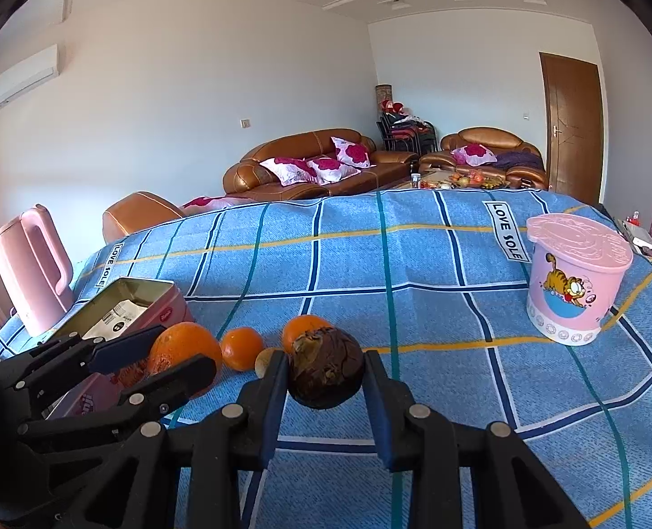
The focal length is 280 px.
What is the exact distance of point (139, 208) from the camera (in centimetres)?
106.2

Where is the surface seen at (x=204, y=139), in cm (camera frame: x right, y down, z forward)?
(-111.4, -118.0, 219.8)

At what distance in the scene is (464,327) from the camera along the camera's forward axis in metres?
0.20

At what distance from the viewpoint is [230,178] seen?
2.35m

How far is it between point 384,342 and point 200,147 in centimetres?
259.7

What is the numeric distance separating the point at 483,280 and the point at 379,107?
4.31 meters

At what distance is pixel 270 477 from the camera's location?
12.1 centimetres

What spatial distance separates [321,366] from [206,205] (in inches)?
59.62

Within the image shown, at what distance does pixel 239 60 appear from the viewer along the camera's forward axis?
216.4 cm

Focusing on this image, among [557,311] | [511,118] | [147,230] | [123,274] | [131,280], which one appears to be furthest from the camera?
[511,118]

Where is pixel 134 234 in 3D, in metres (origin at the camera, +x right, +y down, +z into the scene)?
(-0.362, -0.065, 0.433)

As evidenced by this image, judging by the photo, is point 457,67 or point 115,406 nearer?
point 115,406

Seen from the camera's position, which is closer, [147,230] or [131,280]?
[131,280]

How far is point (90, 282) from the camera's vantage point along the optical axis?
0.38 metres

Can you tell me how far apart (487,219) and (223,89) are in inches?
109.38

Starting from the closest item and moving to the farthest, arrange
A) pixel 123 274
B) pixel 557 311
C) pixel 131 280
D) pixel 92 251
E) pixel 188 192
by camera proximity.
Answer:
pixel 557 311, pixel 131 280, pixel 123 274, pixel 92 251, pixel 188 192

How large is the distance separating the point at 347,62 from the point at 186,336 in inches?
167.44

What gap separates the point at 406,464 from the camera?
0.192 feet

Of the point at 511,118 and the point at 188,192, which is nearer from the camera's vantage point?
the point at 188,192

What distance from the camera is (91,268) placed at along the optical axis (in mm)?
414

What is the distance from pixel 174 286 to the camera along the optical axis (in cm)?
24.4

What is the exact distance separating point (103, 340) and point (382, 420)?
0.517ft

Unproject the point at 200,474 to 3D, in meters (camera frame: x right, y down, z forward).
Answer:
(-0.030, 0.049, 0.046)
